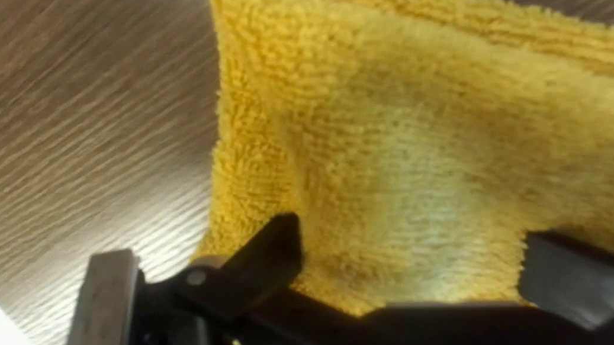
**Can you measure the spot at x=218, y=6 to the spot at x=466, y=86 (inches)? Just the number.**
2.8

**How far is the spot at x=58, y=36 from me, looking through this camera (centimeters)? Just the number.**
14.7

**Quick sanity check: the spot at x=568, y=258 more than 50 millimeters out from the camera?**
Yes.

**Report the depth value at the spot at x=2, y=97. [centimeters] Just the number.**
16.2

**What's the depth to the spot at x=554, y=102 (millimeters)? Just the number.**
108

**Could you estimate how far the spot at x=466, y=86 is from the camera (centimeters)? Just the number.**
11.2

